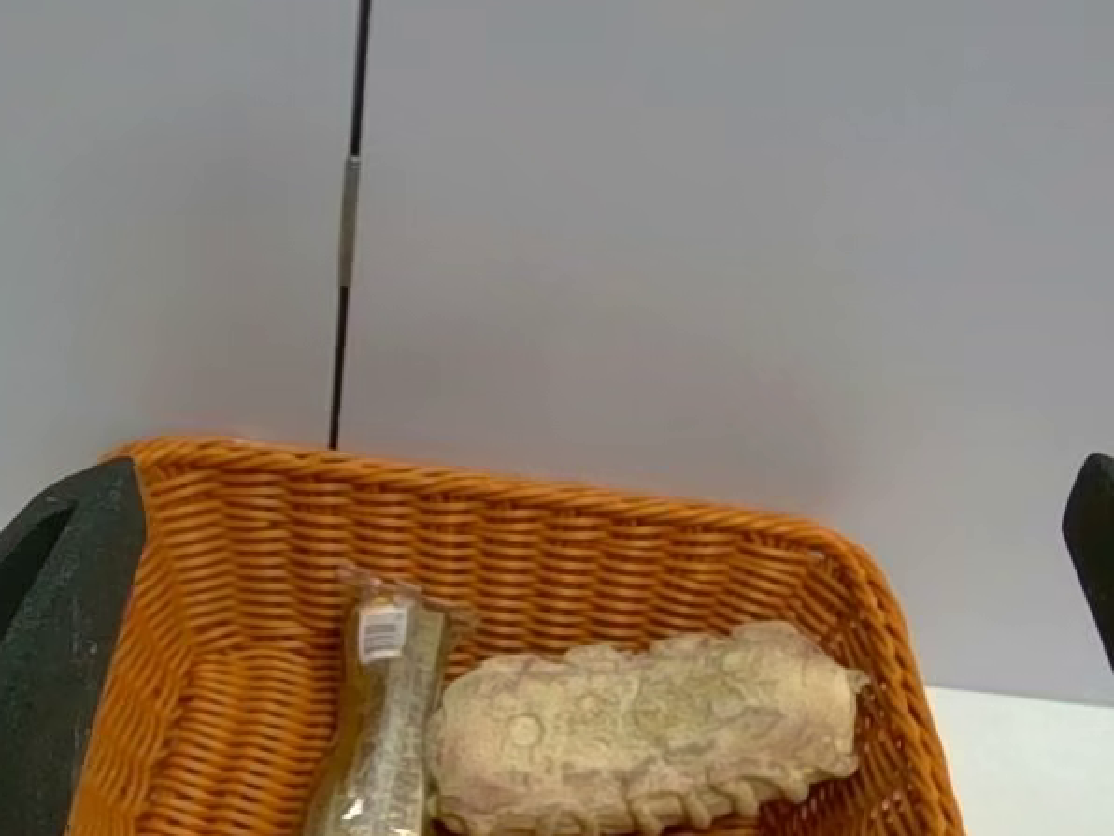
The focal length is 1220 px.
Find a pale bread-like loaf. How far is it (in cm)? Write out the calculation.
Pixel: (599, 739)
Edge pixels: (437, 764), (857, 708)
Apparent size = sqrt((857 - 437)**2 + (764 - 708)**2) = 424 px
Actual size ~ 14.2 cm
Depth = focal length * actual size / apparent size = 1220 * 14.2 / 424 = 40.9 cm
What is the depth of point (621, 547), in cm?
46.8
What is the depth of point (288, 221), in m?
0.401
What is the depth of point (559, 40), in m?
0.357
